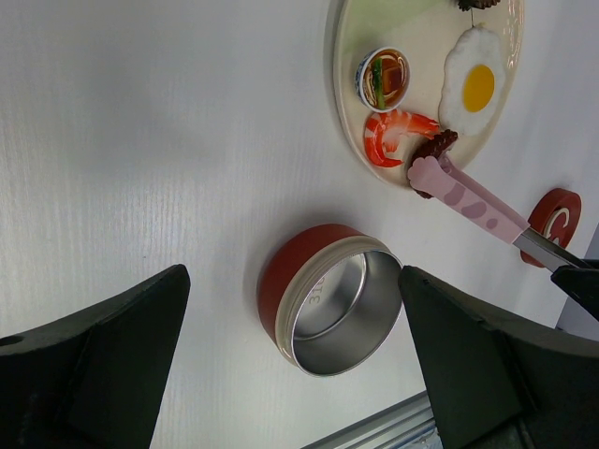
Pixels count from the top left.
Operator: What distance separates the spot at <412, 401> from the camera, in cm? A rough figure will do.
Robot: 50 cm
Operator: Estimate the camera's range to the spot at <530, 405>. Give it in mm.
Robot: 69 mm
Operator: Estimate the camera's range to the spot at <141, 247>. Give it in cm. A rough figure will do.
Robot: 23 cm
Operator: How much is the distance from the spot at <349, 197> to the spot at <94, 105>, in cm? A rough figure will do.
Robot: 19 cm
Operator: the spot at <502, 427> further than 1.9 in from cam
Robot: yes
